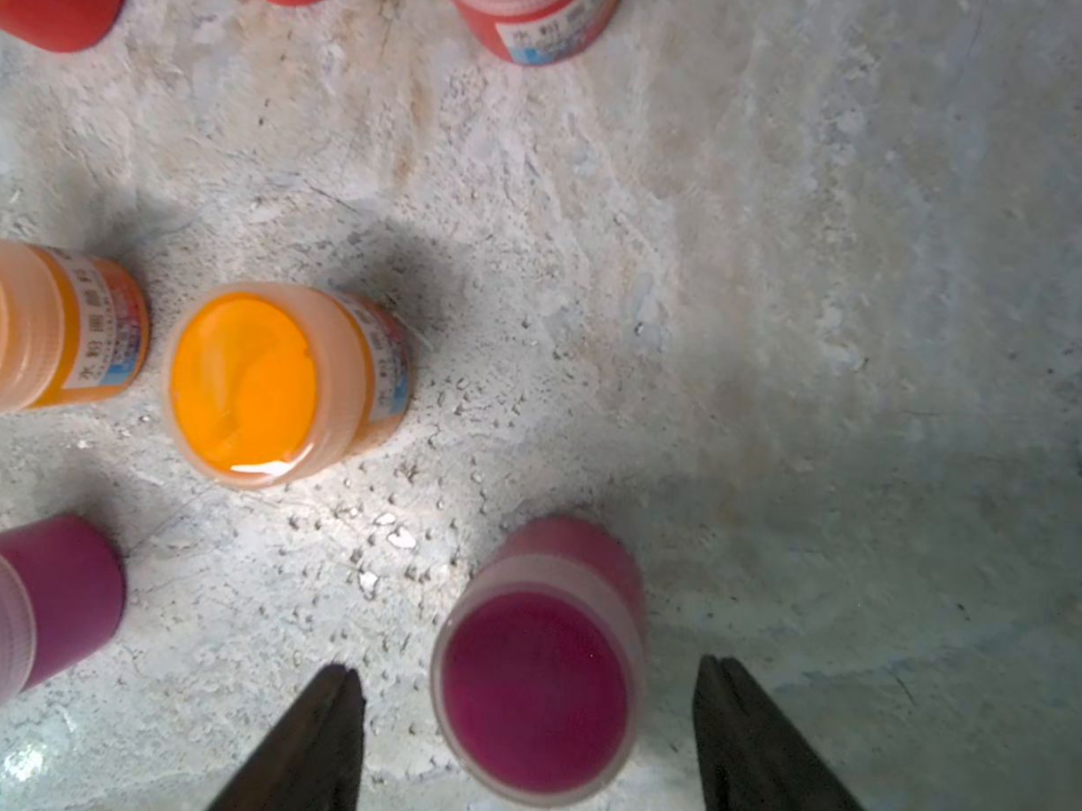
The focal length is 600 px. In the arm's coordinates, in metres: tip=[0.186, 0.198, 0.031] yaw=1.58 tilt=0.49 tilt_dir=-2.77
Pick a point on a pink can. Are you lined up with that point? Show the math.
Pink can: pixel (533, 693)
Where the gripper would land: (518, 694)
Gap right in the image ≈ 0.004 m
Gap up in the image ≈ 0.005 m
Image right, in the arm's axes = (cos(yaw), sin(yaw)) = (cos(1.58), sin(1.58)) = (-0.009, 1.000)
Image up, in the arm's axes = (-sin(yaw), cos(yaw)) = (-1.000, -0.009)
Move = gap right * image right + gap up * image up = 0.004 * (-0.009, 1.000) + 0.005 * (-1.000, -0.009) = (-0.005, 0.004) m
New position = tip + move = (0.186, 0.198) + (-0.005, 0.004) = (0.181, 0.202) m
Length of the move = sqrt((-0.005)^2 + 0.004^2) = 0.006 m
Lined up (within 0.02 m)? 0.006 < 0.02, so yes
